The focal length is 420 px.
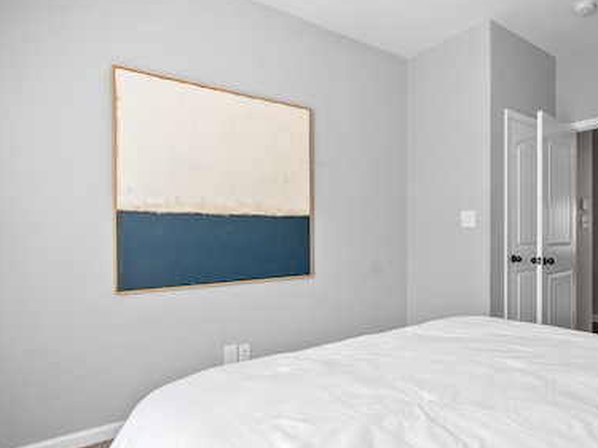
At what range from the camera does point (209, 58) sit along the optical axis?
8.50 feet

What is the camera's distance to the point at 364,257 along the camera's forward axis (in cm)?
315

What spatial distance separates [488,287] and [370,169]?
1242 millimetres

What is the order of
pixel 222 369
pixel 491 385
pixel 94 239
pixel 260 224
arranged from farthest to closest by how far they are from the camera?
pixel 260 224
pixel 94 239
pixel 222 369
pixel 491 385

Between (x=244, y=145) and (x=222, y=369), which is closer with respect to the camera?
(x=222, y=369)

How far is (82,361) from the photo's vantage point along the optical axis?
2.24 metres

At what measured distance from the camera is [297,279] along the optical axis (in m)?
2.86

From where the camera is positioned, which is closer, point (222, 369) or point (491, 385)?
point (491, 385)

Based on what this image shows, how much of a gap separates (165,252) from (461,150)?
2107 millimetres

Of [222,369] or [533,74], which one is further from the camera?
[533,74]

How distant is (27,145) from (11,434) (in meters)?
1.30

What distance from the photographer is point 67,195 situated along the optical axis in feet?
7.27

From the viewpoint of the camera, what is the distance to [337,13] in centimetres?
284

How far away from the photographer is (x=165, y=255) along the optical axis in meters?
2.42

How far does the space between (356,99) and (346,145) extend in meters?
0.38

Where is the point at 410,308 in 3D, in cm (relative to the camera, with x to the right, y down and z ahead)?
(94, 70, 333)

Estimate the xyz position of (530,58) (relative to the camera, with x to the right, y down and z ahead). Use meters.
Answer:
(1.83, -1.31, 3.06)

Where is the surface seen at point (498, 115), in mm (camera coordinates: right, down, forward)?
(1431, -774, 2799)

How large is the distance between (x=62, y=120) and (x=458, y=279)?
2.56 meters

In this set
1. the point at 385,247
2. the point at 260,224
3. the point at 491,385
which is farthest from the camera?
the point at 385,247

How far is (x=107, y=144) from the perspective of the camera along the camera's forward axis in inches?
90.7

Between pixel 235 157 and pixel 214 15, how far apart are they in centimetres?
84

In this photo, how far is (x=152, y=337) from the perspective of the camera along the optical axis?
2.40m
